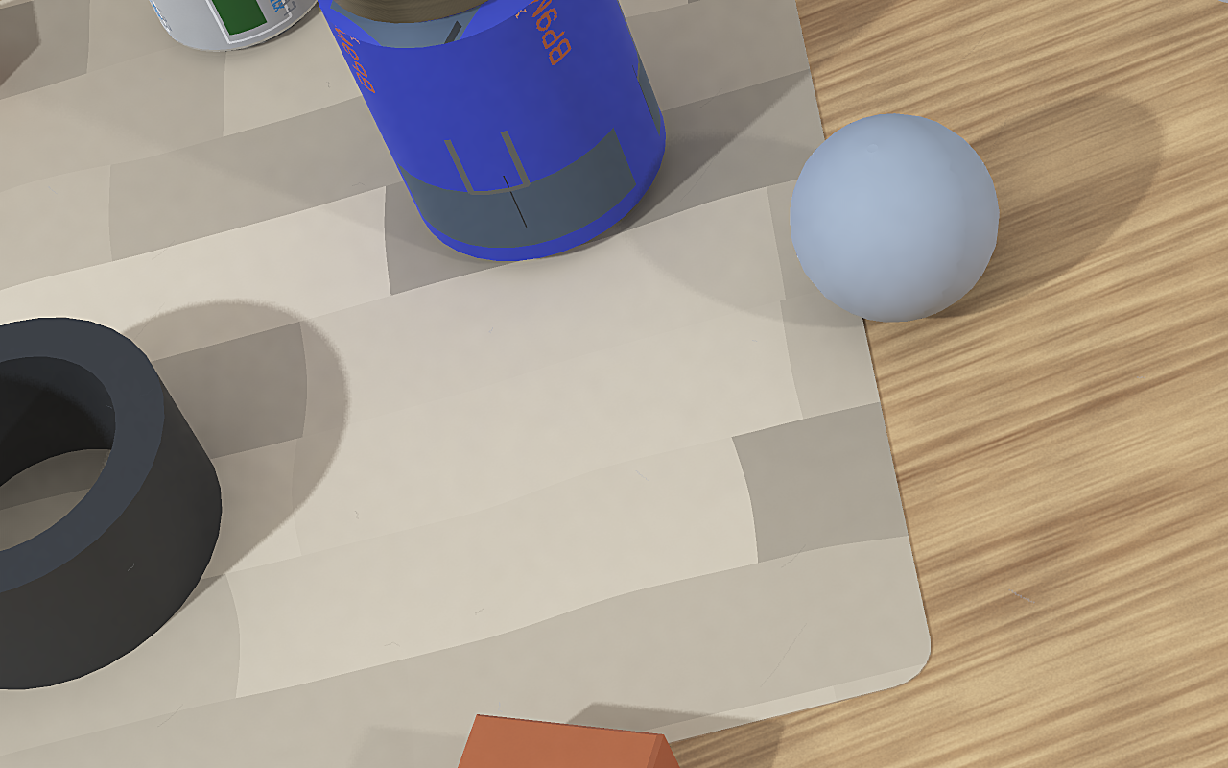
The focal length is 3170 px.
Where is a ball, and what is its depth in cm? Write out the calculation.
Position in the image: (894, 218)
Endpoints: (895, 113), (895, 321)
Size in the image = 321 - 113 = 208 px
True size ≈ 6.1 cm
Depth = focal length · true size / size in the image = 3170 · 6.1 / 208 = 93.0 cm
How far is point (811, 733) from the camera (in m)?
0.879
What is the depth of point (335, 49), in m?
1.110
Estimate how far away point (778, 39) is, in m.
1.053
